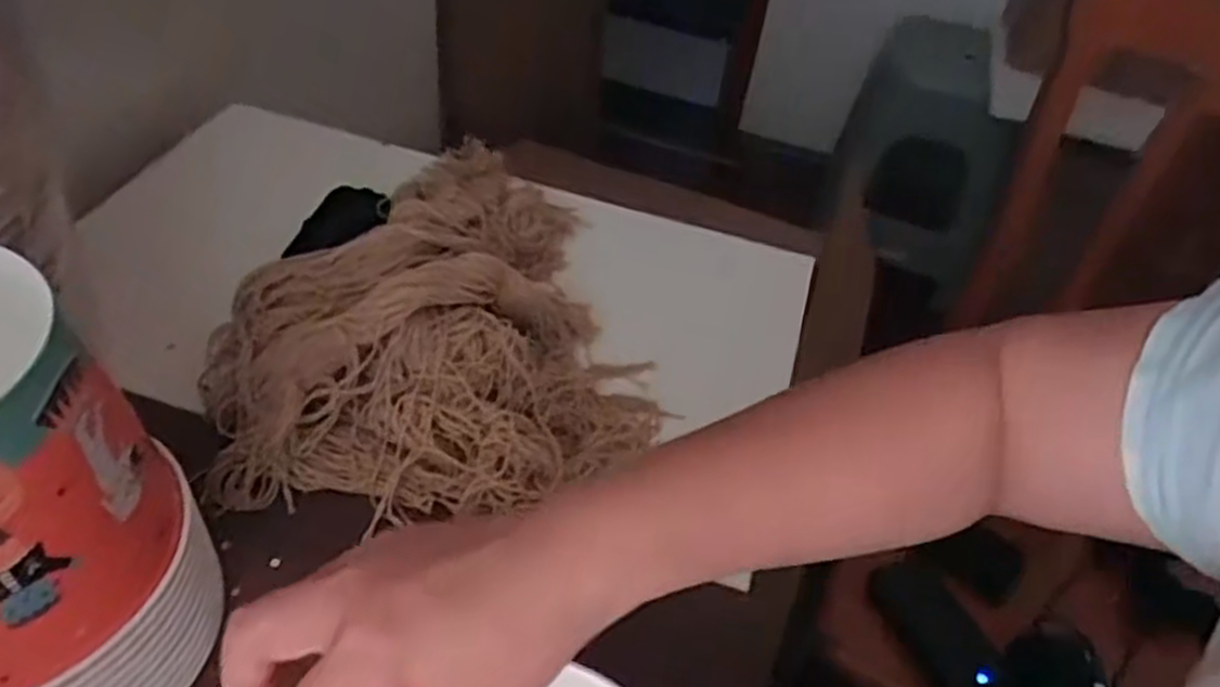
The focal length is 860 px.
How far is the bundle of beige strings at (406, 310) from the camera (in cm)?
59.7
